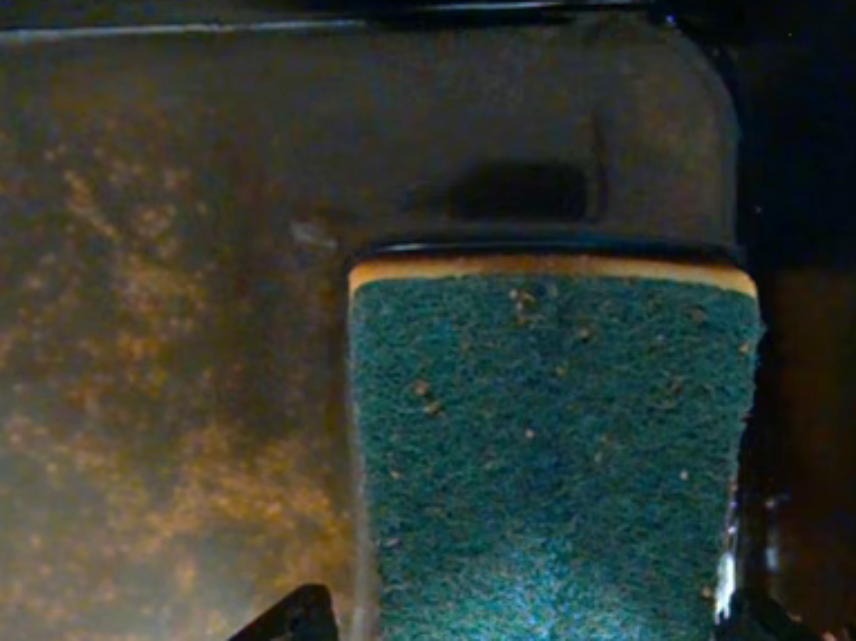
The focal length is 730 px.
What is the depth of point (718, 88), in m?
0.11
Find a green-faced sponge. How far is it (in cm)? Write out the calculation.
Location: (546, 503)
Edges: (369, 521), (723, 521)
Size in pixels = 723 - 369 = 354 px
True size ≈ 4.4 cm
Distance from the camera = focal length * true size / size in pixels = 730 * 4.4 / 354 = 9.1 cm
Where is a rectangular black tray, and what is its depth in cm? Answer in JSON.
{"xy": [74, 302], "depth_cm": 11.2}
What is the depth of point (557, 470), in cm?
8.9
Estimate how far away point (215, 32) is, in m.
0.11
